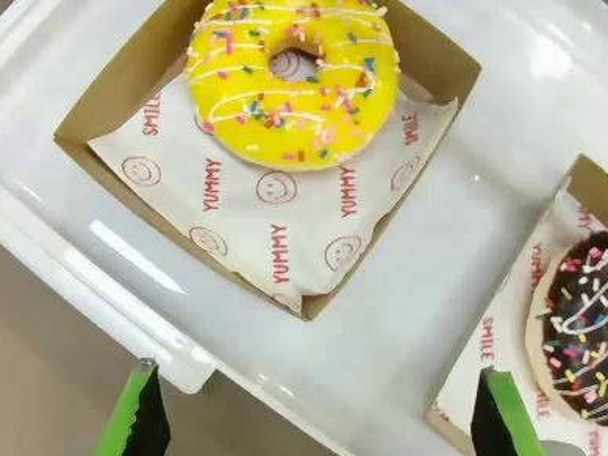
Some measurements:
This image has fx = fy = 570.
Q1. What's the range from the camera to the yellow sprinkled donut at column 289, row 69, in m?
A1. around 0.249 m

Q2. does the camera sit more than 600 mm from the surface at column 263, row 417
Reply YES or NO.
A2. NO

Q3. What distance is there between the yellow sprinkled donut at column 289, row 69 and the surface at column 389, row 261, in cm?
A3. around 9.7 cm

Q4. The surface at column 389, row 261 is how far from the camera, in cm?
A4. around 24.9 cm

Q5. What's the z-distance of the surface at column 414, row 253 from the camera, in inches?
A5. around 9.9 in

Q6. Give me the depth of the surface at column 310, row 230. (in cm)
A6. around 24.1 cm

